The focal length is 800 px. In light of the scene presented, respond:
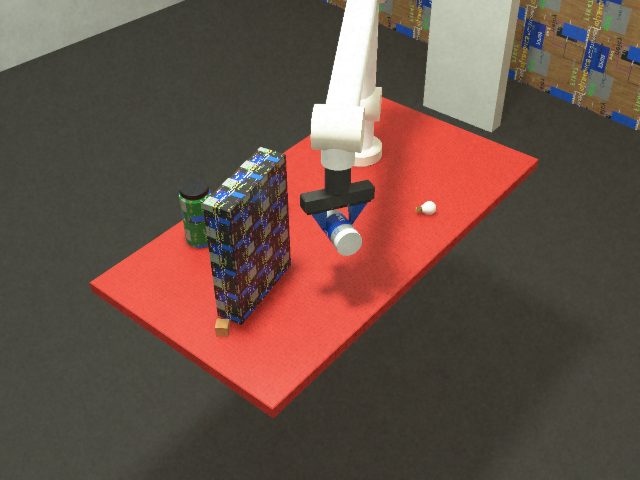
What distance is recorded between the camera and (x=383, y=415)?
2.465m

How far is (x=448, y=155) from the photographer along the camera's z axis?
2.024m

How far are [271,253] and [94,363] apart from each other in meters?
1.272

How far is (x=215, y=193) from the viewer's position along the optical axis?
143.8cm

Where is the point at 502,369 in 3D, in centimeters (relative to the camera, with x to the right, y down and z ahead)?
(59.4, 42.2, 259.8)

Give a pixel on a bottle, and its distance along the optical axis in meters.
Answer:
(342, 233), 1.516 meters

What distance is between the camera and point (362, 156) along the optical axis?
1.967 metres

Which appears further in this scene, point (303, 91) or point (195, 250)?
point (303, 91)

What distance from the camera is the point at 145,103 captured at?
3.882 m

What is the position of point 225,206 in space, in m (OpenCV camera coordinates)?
(-0.167, -0.059, 1.409)

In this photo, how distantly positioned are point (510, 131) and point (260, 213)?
241.1 cm

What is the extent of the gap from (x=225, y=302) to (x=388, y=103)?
905 mm

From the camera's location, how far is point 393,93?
3930 mm

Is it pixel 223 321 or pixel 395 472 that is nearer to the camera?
pixel 223 321

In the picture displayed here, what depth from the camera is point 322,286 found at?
1667 mm

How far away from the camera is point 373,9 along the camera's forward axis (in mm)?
1657

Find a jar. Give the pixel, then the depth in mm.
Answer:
(194, 211), 1688 mm

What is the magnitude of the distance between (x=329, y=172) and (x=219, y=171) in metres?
2.025

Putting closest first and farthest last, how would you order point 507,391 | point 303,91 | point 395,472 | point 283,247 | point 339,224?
1. point 339,224
2. point 283,247
3. point 395,472
4. point 507,391
5. point 303,91
